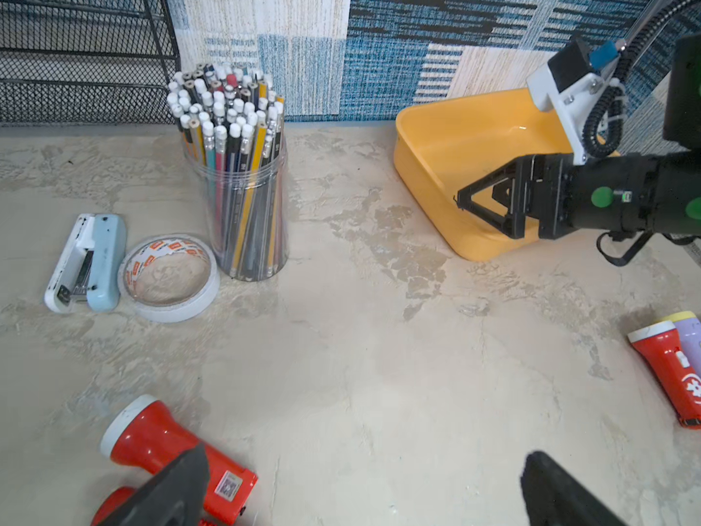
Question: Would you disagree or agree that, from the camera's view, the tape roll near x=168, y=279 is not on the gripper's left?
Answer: disagree

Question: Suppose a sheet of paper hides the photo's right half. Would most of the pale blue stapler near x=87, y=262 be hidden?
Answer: no

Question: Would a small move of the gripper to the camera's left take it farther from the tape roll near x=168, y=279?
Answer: no

